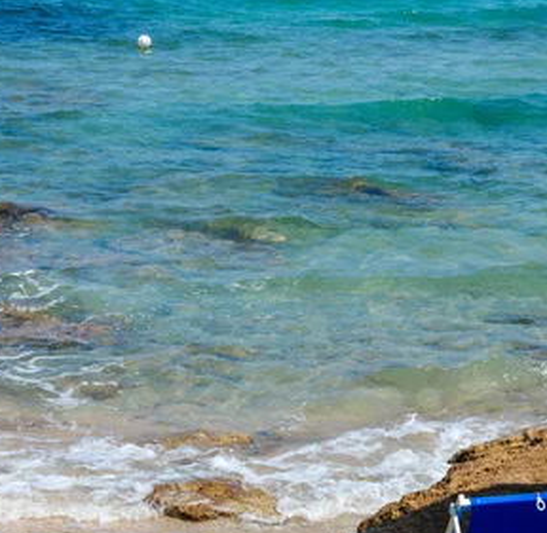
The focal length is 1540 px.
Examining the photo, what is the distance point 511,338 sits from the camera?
11826mm

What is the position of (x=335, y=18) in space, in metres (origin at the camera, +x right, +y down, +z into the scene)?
(1.26, -5.12, 31.40)

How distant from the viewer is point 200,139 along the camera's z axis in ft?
62.9

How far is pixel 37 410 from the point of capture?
10.7 metres

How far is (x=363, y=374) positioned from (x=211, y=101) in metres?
11.1

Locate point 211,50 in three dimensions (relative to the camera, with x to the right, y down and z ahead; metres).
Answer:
(-1.10, -3.82, 27.11)

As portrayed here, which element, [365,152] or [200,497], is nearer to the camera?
[200,497]

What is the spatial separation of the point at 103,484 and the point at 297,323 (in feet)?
10.5

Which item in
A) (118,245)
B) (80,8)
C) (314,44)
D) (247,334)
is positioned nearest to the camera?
(247,334)

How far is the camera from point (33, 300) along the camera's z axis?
42.1 feet

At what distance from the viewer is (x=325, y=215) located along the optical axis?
1534 centimetres

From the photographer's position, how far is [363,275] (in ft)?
43.8

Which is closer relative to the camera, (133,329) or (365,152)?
(133,329)

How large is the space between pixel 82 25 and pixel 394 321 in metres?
19.4

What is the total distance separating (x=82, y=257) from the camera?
1407cm

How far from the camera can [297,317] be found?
12426mm

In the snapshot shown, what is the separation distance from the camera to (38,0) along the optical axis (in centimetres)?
3472

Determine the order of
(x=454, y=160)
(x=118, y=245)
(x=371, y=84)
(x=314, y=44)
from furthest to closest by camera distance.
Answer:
(x=314, y=44)
(x=371, y=84)
(x=454, y=160)
(x=118, y=245)

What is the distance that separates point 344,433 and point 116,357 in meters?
2.17

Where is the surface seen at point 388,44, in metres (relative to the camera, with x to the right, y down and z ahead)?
(2.09, -4.06, 27.84)

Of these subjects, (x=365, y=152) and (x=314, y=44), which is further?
(x=314, y=44)

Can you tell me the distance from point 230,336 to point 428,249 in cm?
280

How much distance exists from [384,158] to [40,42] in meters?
11.9
